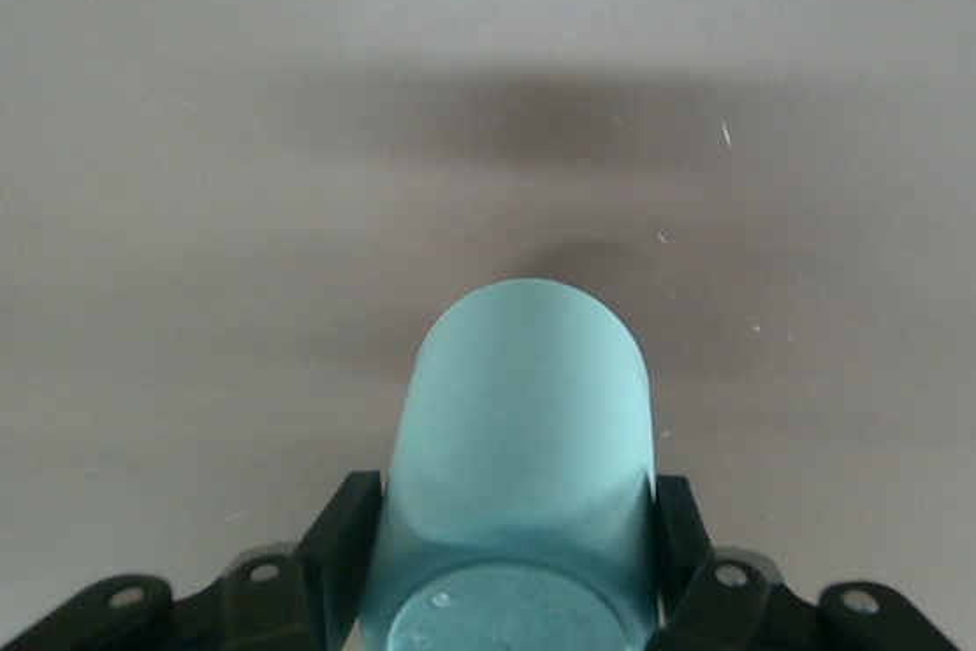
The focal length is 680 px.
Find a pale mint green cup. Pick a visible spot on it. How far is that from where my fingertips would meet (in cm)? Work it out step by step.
Where the fingertips would meet: pixel (522, 507), depth: about 16.4 cm
Pale mint green cup: pixel (514, 556), depth: about 11.5 cm
Ahead = object depth - fingertip depth = 11.5 - 16.4 = -4.9 cm
Right of the fingertips: about 0.2 cm
Down from the fingertips: about -0.9 cm
Straight-line distance = sqrt(ahead^2 + right^2 + down^2) = sqrt((-4.9)^2 + 0.2^2 + (-0.9)^2) = 5.0 cm
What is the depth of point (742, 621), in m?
0.102
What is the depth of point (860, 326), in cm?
27.4
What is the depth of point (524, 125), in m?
0.247
